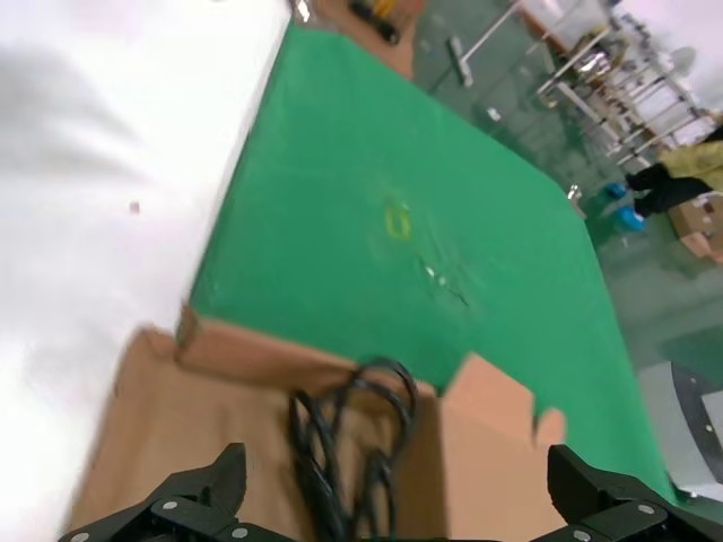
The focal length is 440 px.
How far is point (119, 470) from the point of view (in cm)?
22.1

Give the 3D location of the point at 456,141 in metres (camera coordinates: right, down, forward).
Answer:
(0.138, -0.196, 0.654)

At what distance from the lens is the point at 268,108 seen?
448mm

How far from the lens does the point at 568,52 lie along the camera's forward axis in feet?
13.068

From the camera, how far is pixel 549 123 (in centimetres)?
354.7

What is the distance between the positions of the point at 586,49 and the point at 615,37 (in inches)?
8.79

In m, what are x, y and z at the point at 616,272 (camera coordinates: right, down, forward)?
(1.689, -0.007, 2.943)

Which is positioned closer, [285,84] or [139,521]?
[139,521]

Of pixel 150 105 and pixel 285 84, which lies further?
pixel 285 84

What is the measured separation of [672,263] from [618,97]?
5.230ft

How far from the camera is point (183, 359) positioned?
0.879 ft

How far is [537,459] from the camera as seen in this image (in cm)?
42.6

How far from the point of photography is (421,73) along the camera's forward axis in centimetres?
267.3

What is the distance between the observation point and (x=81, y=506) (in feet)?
0.614

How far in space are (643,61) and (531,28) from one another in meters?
1.101

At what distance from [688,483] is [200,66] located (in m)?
2.240

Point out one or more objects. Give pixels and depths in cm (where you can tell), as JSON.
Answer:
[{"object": "cord", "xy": [339, 440]}, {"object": "box floor", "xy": [181, 418], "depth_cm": 26.4}]

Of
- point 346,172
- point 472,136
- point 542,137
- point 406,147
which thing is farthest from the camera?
point 542,137
